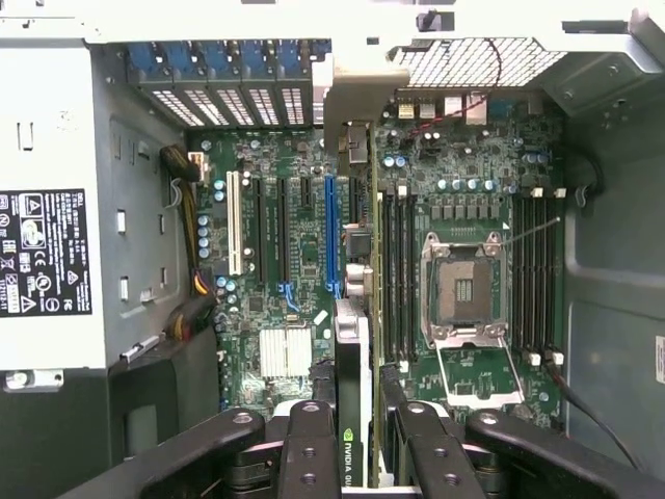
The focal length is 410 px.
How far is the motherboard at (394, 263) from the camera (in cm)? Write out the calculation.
Actual size: about 31.7 cm
Edges: (201, 263), (561, 263)
Apparent size = 561 - 201 = 360 px
Depth = focal length * actual size / apparent size = 410 * 31.7 / 360 = 36.1 cm
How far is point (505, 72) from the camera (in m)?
0.291
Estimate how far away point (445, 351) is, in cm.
36.3
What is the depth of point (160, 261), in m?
0.291
